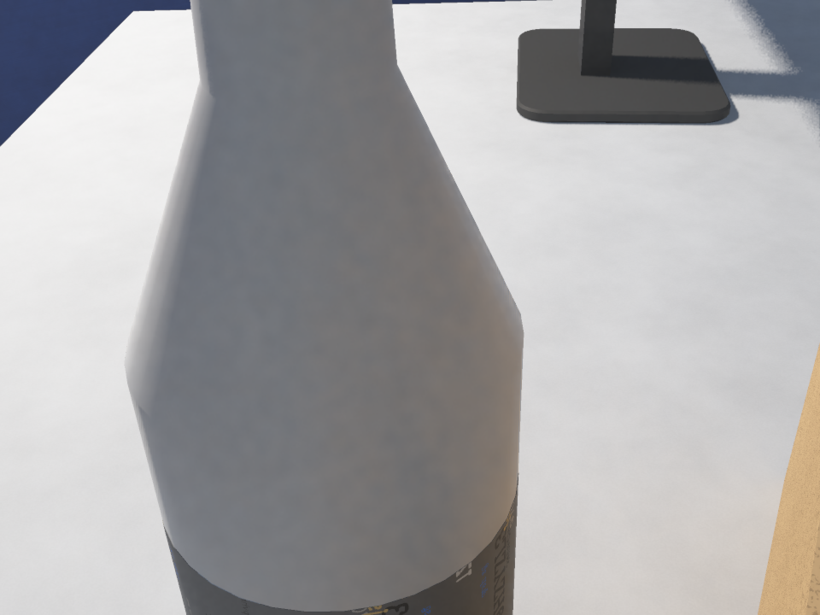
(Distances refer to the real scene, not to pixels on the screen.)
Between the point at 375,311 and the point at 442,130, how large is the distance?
1.987 ft

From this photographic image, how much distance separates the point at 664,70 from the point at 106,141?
47.3cm

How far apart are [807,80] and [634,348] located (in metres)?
0.444

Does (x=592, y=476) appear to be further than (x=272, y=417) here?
Yes

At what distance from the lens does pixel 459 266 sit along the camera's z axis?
15.5 cm

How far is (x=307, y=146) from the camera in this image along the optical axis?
0.454 feet

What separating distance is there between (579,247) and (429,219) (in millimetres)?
434

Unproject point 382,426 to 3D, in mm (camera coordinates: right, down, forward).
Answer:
(-4, 19, 148)

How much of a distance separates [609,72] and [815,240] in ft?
0.941

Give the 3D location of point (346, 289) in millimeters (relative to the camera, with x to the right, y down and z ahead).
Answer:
(-10, -3, 143)

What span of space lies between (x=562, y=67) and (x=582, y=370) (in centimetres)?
42.7

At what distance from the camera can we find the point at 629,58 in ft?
2.722

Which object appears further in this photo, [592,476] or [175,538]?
[592,476]

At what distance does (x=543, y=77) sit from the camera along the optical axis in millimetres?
797

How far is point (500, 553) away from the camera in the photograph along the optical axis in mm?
186

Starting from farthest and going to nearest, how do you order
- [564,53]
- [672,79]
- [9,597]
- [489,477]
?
[564,53] > [672,79] > [9,597] > [489,477]

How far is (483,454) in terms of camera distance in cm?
16.4

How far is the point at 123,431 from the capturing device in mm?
440

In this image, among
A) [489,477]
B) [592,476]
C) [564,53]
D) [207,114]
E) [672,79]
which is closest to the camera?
[207,114]

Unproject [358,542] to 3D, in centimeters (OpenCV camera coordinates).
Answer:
(-0.9, 4.0, 15.8)

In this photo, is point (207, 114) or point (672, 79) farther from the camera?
point (672, 79)

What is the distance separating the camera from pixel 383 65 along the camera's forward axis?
5.61 inches

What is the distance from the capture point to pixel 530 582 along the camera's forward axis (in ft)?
1.173
